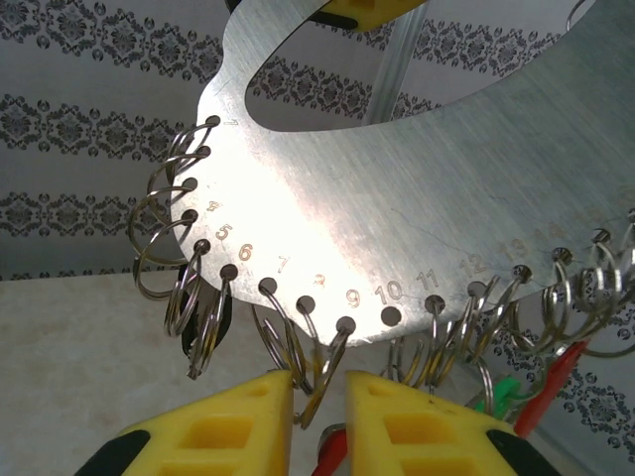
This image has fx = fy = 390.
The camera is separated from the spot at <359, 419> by 0.07 m.
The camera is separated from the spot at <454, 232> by 0.09 m.
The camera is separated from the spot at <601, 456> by 0.52 m.
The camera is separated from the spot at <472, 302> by 0.08 m.
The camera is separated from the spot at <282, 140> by 0.10 m.
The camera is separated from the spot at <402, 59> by 0.77 m.
